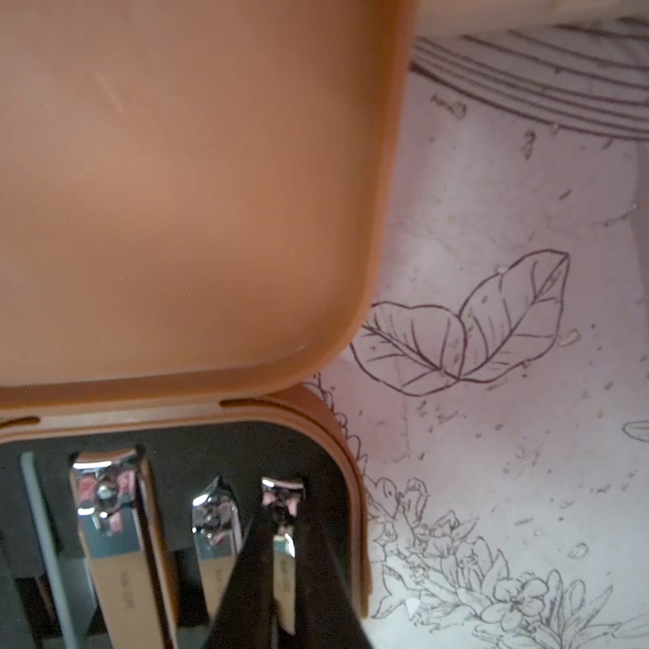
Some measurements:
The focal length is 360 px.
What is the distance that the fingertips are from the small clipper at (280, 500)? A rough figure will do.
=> 1 cm
